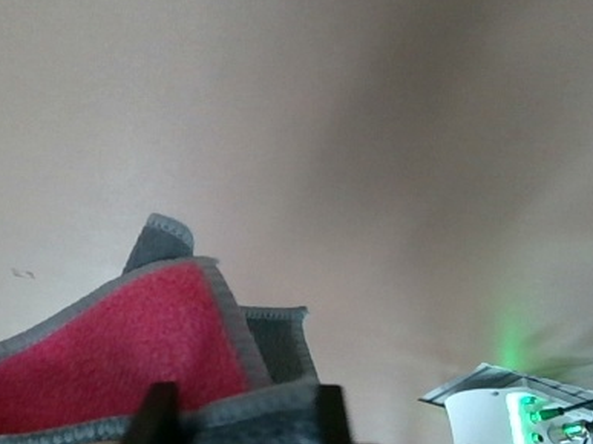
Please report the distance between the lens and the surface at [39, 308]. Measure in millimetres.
About 894 mm from the camera.
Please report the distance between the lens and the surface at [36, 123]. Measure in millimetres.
About 540 mm from the camera.
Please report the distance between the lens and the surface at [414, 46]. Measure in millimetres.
About 417 mm from the camera.
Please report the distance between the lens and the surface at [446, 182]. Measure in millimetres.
About 533 mm from the camera.
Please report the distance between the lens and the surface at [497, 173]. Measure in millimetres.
About 514 mm from the camera.
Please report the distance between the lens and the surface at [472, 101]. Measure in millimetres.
About 451 mm from the camera.
